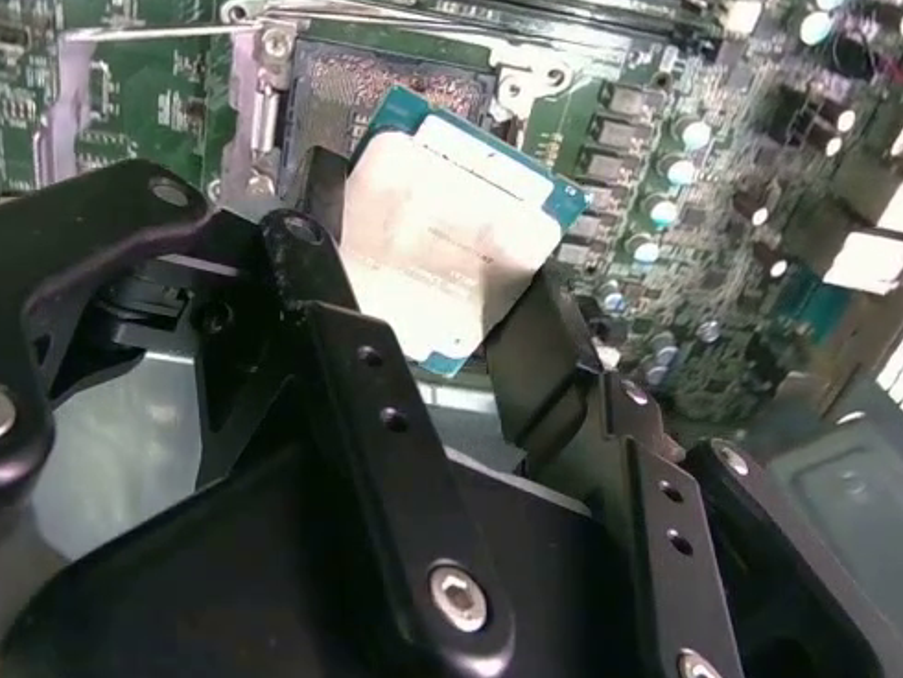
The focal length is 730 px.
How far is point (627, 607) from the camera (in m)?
0.076
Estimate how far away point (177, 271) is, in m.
0.102
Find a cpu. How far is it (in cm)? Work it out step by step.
Pixel: (448, 240)
Endpoints: (347, 176), (522, 292)
Size in pixels = sqrt((522 - 347)^2 + (292 - 176)^2) = 210 px
Physical size: about 4.3 cm
Depth = focal length * physical size / size in pixels = 730 * 4.3 / 210 = 14.9 cm
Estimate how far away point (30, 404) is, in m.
0.064
